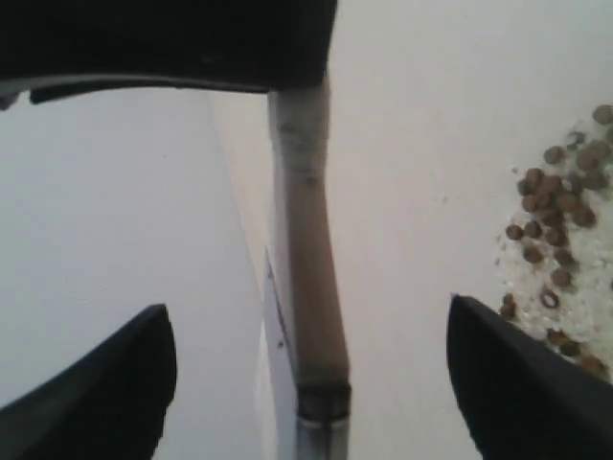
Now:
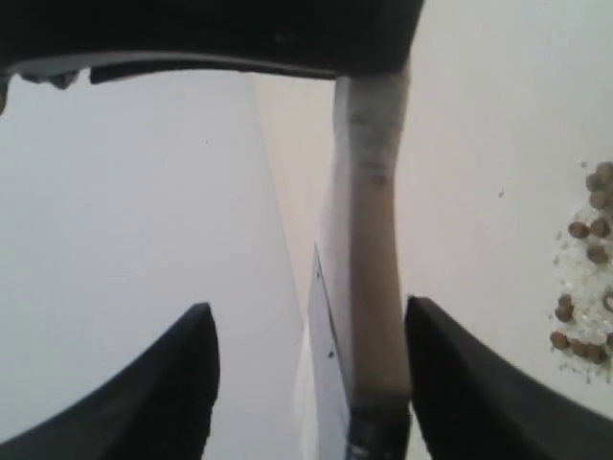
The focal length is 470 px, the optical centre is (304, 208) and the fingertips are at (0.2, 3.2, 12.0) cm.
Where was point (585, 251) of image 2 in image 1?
[522, 252]
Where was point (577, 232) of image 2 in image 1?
[513, 234]
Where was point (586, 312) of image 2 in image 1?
[527, 310]
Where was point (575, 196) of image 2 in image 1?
[509, 201]
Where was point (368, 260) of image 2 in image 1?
[304, 252]
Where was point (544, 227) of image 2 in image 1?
[484, 229]
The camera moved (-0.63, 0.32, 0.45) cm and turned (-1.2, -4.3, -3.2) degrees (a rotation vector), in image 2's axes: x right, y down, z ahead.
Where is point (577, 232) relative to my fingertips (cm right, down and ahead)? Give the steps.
In image 1: (513, 234)
Lens distortion: small, but the parallax is too slight for a reliable depth
Estimated depth ≈ 20.5 cm
Right of the camera ≈ 11.7 cm
Down from the camera ≈ 1.0 cm
From the fingertips = (right, down, depth) - fingertips = (11.7, 1.0, 20.5) - (0.2, 3.2, 12.0) = (11.5, -2.2, 8.5) cm
Would closing now pinch that exact spot? no
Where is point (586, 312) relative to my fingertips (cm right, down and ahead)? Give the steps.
In image 1: (527, 310)
Lens distortion: small
Without the rotation = (527, 310) rotated by (1.2, 4.3, 3.2) degrees = (565, 317)
Shift in x = 565 - 586 = -21 px
Pixels from centre = 565 - 304 = 261 px
Depth = (focal length * move right - pixels from centre * move ahead) / shift = (470 * (-0.63) - 261 * 0.45) / (-21) = (-296.1 - 117.45) / (-21) = -413.55 / (-21) = 19.7 cm
Right of the camera = (x - centre x) * depth / focal length = (586 - 304) * 19.7 / 470 = 11.8 cm
Down from the camera = (y - centre y) * depth / focal length = (312 - 208) * 19.7 / 470 = 4.4 cm
From the fingertips = (right, down, depth) - fingertips = (11.8, 4.4, 19.7) - (0.2, 3.2, 12.0) = (11.6, 1.2, 7.7) cm
Would closing now pinch that exact spot? no
